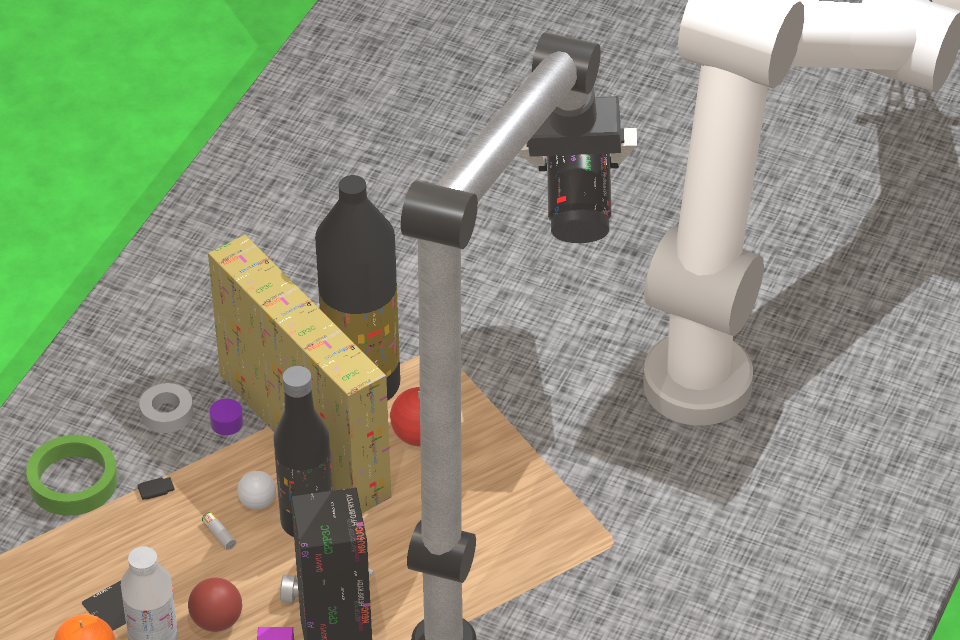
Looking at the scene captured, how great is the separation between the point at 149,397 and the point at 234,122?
0.494 m

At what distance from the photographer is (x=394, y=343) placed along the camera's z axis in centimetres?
346.4

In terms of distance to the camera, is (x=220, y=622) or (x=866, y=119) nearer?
(x=220, y=622)

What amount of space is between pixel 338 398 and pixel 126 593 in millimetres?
307

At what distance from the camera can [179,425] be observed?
3.480 m

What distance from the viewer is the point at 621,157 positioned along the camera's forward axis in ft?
10.828

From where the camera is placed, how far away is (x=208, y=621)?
324.5 centimetres

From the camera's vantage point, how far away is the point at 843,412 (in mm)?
3496

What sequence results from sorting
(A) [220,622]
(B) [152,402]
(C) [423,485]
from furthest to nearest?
(B) [152,402]
(A) [220,622]
(C) [423,485]

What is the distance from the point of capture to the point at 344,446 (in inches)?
130.74

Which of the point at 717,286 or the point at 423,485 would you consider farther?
the point at 717,286

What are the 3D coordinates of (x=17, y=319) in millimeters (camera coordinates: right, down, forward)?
(-712, -1, 4708)

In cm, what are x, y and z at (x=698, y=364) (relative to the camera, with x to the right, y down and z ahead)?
(24.6, 5.0, 344.4)

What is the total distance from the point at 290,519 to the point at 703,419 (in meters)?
0.488

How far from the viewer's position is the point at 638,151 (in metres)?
3.806

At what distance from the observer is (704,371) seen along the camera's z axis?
3.453 metres

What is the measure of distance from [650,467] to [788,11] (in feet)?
1.886

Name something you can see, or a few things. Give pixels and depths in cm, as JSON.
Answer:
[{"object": "cap", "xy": [226, 416], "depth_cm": 346.9}]
